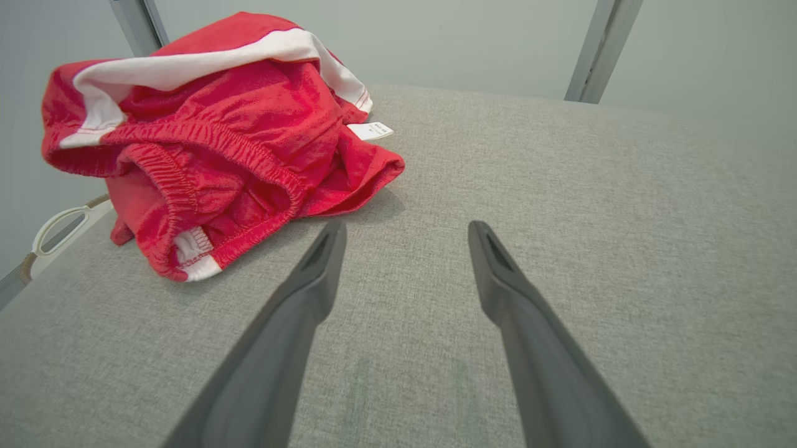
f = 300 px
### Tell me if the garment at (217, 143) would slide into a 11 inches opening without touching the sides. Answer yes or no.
Yes

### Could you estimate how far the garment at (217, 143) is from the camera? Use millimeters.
The camera is 172 millimeters from the garment at (217, 143).

